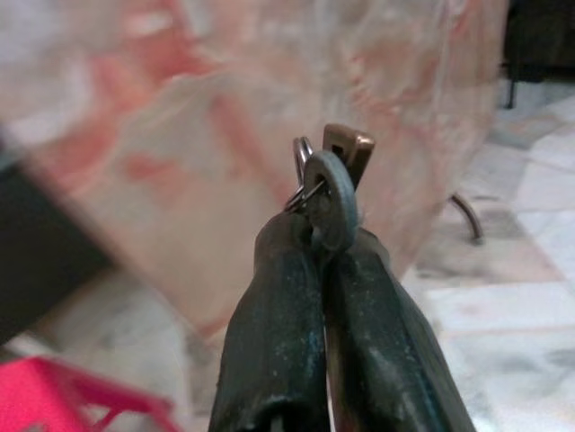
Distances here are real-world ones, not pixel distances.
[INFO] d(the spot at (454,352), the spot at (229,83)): 803 mm
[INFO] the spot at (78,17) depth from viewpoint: 170 mm
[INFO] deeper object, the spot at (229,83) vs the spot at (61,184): The spot at (229,83)
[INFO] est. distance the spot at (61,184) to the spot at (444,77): 540 mm
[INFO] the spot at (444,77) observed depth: 549 mm
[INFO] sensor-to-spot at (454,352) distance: 814 mm
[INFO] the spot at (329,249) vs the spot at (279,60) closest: The spot at (329,249)
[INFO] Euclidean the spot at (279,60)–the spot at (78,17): 142 mm
